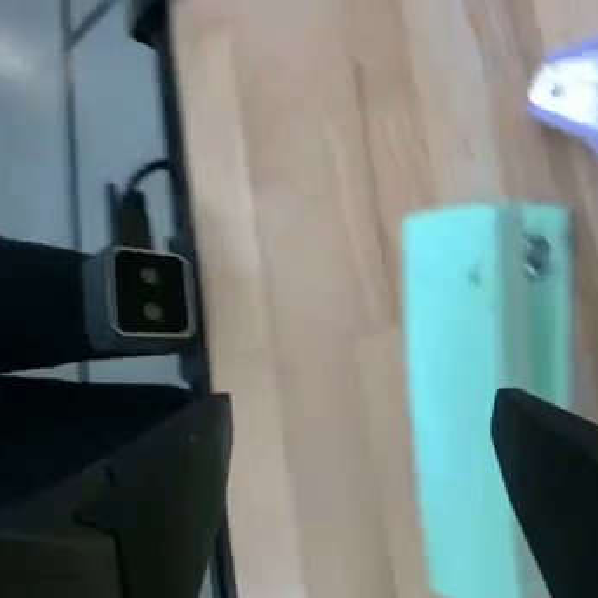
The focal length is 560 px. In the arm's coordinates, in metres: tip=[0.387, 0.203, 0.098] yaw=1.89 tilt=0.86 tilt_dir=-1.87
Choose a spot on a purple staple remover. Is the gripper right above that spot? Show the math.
Purple staple remover: at (578, 86)
Where the gripper would land: (478, 401)
Gap right in the image ≈ 0.019 m
Gap up in the image ≈ 0.090 m
Image right, in the arm's axes = (cos(yaw), sin(yaw)) = (cos(1.89), sin(1.89)) = (-0.314, 0.949)
Image up, in the arm's axes = (-sin(yaw), cos(yaw)) = (-0.949, -0.314)
Move = gap right · image right + gap up · image up = 0.019 · (-0.314, 0.949) + 0.090 · (-0.949, -0.314) = (-0.091, -0.010) m
Target = tip + move = (0.387, 0.203) + (-0.091, -0.010) = (0.296, 0.193) m
Length of the move = √((-0.091)² + (-0.010)²) = 0.092 m
Lined up (within 0.02 m)? 0.092 ≥ 0.02, so no
